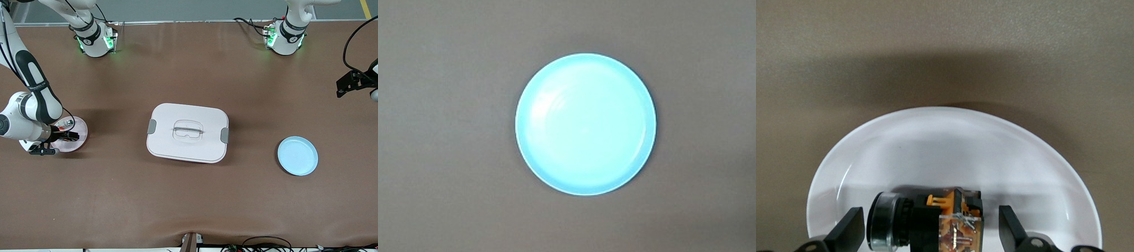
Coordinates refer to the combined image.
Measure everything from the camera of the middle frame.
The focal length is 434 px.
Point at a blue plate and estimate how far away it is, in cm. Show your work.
Location: (586, 125)
Endpoints: (515, 124), (655, 124)
Apparent size = 655 - 515 = 140 px
Real size: about 18.5 cm
Depth = focal length * real size / apparent size = 434 * 18.5 / 140 = 57.4 cm
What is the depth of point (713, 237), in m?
0.601
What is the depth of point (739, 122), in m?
0.575
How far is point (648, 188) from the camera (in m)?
0.595
